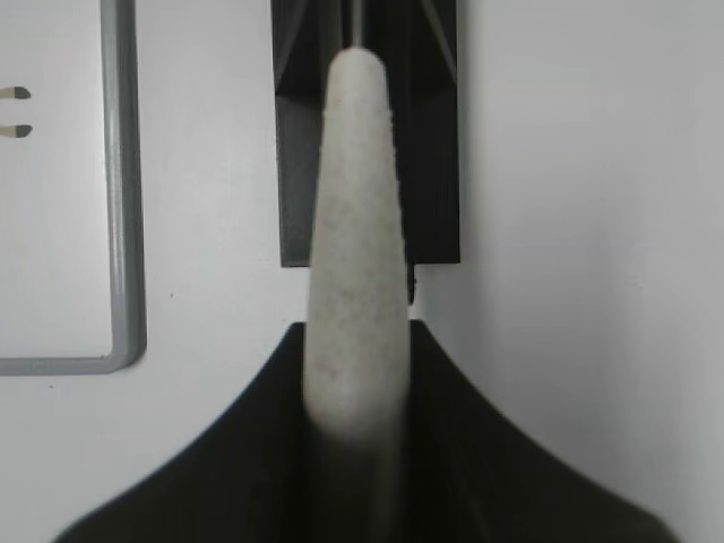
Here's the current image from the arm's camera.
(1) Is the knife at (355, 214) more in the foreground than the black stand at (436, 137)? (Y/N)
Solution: Y
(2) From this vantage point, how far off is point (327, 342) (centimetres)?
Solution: roughly 8.6 centimeters
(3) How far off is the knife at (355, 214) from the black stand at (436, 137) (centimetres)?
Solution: roughly 15.3 centimeters
